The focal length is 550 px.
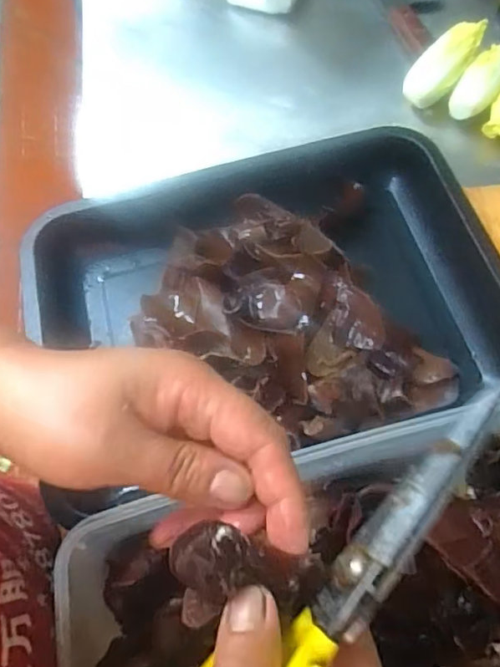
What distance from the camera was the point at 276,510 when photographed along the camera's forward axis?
0.694ft

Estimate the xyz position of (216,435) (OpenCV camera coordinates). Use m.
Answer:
(-0.012, 0.039, 0.218)

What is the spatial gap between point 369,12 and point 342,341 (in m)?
0.488

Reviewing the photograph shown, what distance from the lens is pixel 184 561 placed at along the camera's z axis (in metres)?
0.199

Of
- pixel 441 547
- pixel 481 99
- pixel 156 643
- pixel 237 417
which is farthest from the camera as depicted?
pixel 481 99

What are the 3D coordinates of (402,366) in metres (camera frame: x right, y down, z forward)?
(0.114, 0.024, 0.408)

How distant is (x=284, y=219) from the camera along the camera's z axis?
457 millimetres

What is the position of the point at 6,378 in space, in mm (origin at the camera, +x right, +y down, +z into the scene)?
(-94, 17, 219)

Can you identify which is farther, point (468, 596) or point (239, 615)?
point (468, 596)

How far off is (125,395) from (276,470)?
0.210 feet

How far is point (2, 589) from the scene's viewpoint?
0.257 metres

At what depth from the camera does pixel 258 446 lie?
21.5 centimetres

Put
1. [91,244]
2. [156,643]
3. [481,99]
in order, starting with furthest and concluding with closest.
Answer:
[481,99] > [91,244] > [156,643]

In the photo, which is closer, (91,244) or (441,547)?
(441,547)

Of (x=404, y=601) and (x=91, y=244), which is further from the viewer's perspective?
(x=91, y=244)

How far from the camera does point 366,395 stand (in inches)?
15.19

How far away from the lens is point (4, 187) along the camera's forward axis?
1.830m

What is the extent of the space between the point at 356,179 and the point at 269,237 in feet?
0.296

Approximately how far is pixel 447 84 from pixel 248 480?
1.673ft

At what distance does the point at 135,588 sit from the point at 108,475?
0.134 m

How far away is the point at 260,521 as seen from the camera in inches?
8.64

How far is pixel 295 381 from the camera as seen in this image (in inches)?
16.14

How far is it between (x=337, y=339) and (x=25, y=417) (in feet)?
0.829
